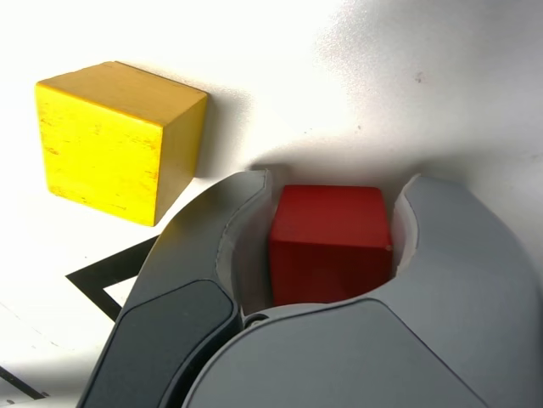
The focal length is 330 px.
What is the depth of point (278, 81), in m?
0.12
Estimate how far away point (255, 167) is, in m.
0.14
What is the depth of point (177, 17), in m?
0.12
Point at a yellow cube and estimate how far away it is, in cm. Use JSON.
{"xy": [121, 127], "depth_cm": 9.8}
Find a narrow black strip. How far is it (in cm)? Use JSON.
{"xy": [19, 384], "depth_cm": 31.5}
